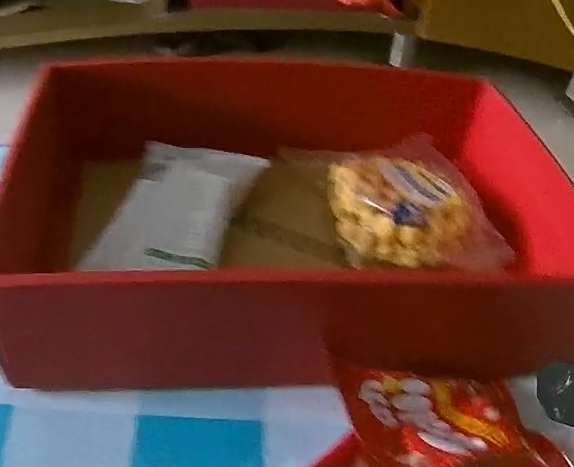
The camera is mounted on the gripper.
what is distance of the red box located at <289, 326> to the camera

22.4 centimeters

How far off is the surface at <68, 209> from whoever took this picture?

31.4 centimeters

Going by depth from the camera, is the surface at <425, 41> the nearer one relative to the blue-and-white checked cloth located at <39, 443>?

No

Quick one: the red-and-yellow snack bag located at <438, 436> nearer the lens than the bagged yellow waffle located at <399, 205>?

Yes

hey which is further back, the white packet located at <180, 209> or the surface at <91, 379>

The white packet located at <180, 209>

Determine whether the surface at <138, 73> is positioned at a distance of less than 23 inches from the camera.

Yes

